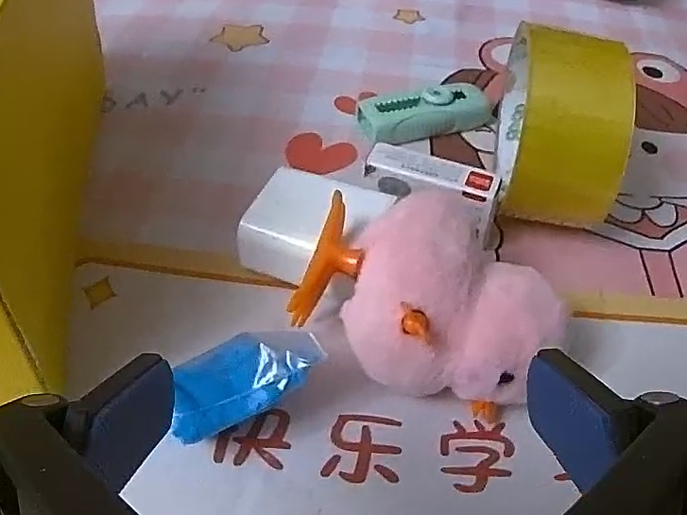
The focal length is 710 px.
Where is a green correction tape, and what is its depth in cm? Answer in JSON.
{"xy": [423, 112], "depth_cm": 33.5}
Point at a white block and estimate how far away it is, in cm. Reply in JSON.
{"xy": [285, 222], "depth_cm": 25.8}
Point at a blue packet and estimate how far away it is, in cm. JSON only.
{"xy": [239, 381], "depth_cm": 20.3}
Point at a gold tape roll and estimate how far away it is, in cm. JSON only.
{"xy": [570, 128], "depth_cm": 24.6}
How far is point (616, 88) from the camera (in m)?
0.246
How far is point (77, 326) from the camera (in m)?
0.247
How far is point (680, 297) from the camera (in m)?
0.270
